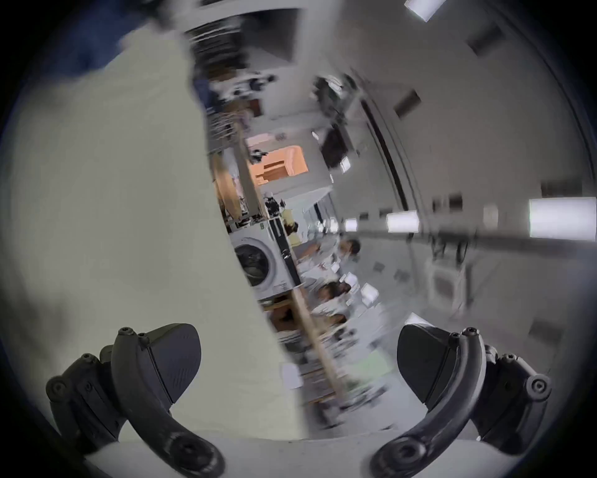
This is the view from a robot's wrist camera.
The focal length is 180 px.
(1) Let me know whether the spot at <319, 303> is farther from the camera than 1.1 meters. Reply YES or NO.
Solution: YES
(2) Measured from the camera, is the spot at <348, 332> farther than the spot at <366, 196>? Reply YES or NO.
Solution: NO
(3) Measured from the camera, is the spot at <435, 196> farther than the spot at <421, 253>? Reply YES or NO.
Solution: NO
